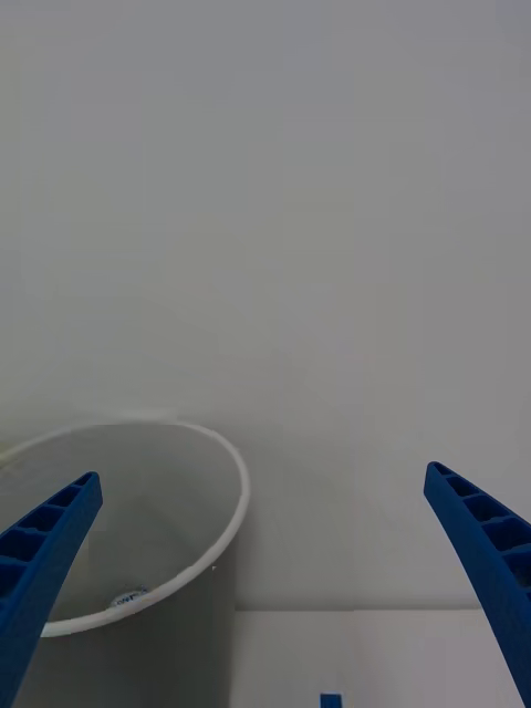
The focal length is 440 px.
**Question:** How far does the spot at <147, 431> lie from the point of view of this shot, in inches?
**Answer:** 15.2 inches

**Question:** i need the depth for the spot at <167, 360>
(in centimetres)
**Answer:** 37.2 centimetres

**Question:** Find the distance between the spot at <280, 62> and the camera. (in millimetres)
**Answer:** 292 millimetres

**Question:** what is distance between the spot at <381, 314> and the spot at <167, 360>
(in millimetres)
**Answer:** 182 millimetres

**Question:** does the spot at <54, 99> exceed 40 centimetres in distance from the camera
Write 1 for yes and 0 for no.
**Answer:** 0

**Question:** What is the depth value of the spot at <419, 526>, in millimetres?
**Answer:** 432 millimetres

